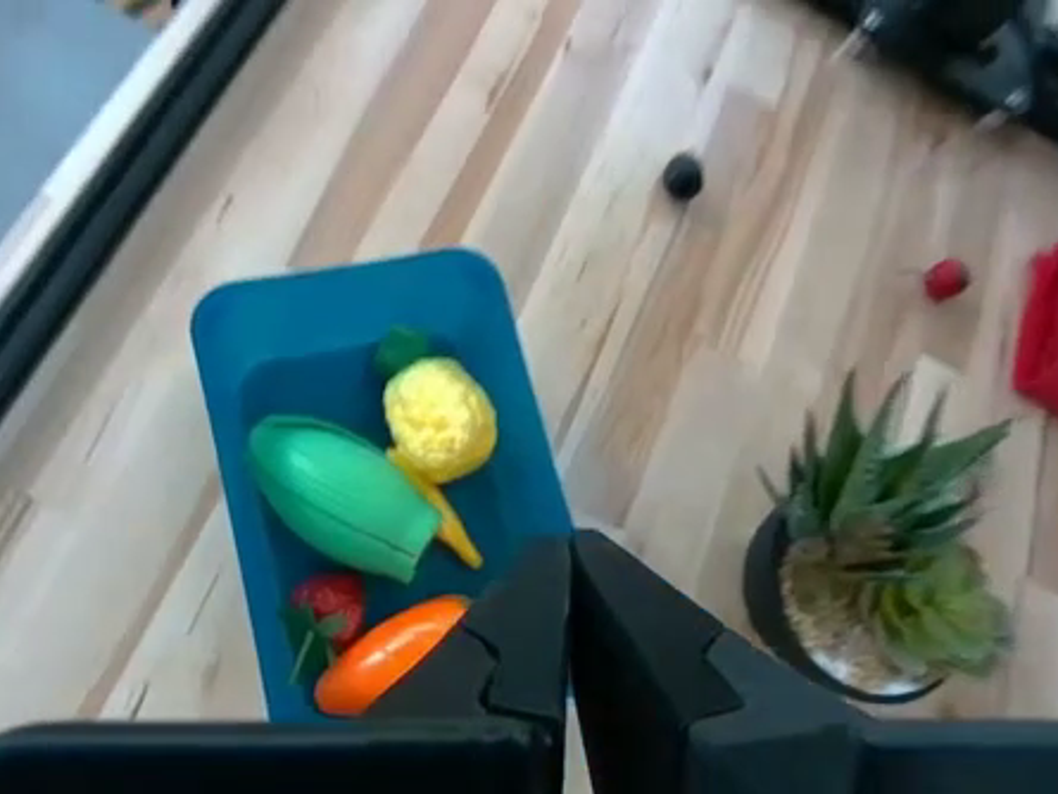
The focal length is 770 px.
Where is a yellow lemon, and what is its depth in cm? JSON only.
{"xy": [438, 421], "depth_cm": 32.3}
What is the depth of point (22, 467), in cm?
32.7
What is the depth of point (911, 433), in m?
0.434
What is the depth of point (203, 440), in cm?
34.6
